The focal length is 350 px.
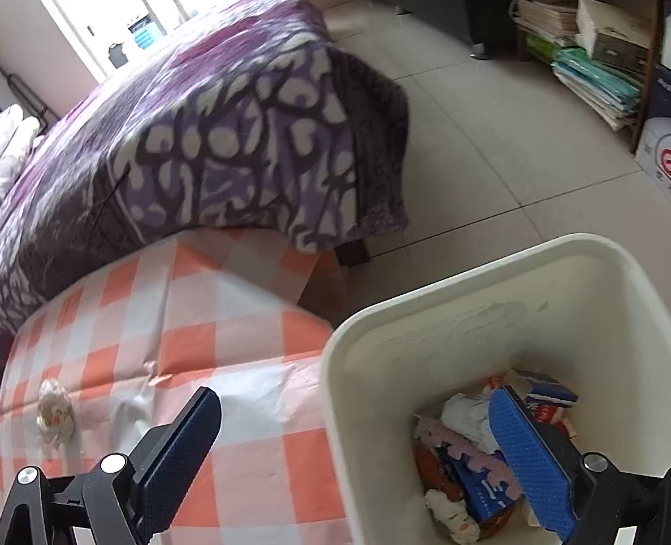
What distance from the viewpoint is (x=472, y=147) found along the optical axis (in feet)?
2.094

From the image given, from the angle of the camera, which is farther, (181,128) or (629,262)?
(181,128)

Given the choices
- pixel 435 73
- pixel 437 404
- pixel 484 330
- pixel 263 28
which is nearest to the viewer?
pixel 484 330

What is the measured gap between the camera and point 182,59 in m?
0.492

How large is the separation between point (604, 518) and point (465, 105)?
0.859 metres

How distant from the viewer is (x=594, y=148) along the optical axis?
0.541 meters

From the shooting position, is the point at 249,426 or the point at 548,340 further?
the point at 548,340

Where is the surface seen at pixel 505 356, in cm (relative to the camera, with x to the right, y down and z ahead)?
(16.7, 8.1, 30.8)

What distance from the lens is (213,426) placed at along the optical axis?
0.314 feet

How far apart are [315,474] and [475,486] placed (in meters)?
0.240

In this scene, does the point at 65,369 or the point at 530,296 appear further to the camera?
the point at 65,369

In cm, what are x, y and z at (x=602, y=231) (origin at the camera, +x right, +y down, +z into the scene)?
(43.6, -7.6, 44.8)

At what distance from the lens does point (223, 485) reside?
18.3cm

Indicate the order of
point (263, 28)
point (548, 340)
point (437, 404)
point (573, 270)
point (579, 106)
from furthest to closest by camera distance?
point (579, 106)
point (263, 28)
point (437, 404)
point (548, 340)
point (573, 270)

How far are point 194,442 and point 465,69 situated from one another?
1.054 meters

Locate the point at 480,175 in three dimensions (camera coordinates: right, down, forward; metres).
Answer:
(0.266, -0.183, 0.591)

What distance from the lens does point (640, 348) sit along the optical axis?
0.546 ft

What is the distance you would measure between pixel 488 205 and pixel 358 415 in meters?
0.467

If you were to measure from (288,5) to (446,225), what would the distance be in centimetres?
49.5

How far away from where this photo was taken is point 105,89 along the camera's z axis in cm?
92.0

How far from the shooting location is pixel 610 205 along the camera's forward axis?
46.7cm

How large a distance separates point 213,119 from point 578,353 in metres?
0.424

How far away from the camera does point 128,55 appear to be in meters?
2.559
